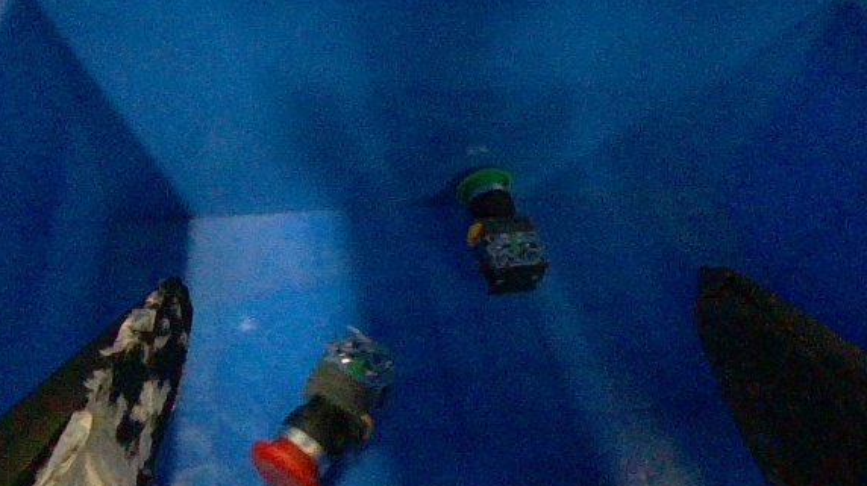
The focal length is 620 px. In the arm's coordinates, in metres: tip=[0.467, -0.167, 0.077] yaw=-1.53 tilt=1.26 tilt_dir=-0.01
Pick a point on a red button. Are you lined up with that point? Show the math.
Red button: pixel (308, 435)
Spot straight below the gripper: below the image
Error right in the image ≈ -0.018 m
Error up in the image ≈ 0.035 m
Image right, in the arm's axes = (cos(yaw), sin(yaw)) = (cos(-1.53), sin(-1.53)) = (0.041, -0.999)
Image up, in the arm's axes = (-sin(yaw), cos(yaw)) = (0.999, 0.041)
Move = error right × image right + error up × image up = -0.018 × (0.041, -0.999) + 0.035 × (0.999, 0.041) = (0.034, 0.019) m
Target = tip + move = (0.467, -0.167) + (0.034, 0.019) = (0.501, -0.148) m
Length of the move = √(0.034² + 0.019²) = 0.039 m
Lined up (within 0.02 m)? 0.039 ≥ 0.02, so no
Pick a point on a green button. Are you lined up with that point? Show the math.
Green button: pixel (500, 230)
Spot straight below the gripper: below the image
Error right in the image ≈ 0.084 m
Error up in the image ≈ 0.154 m
Image right, in the arm's axes = (cos(yaw), sin(yaw)) = (cos(-1.53), sin(-1.53)) = (0.041, -0.999)
Image up, in the arm's axes = (-sin(yaw), cos(yaw)) = (0.999, 0.041)
Move = error right × image right + error up × image up = 0.084 × (0.041, -0.999) + 0.154 × (0.999, 0.041) = (0.157, -0.078) m
Target = tip + move = (0.467, -0.167) + (0.157, -0.078) = (0.624, -0.245) m
Length of the move = √(0.157² + (-0.078)²) = 0.175 m
Lined up (within 0.02 m)? 0.175 ≥ 0.02, so no
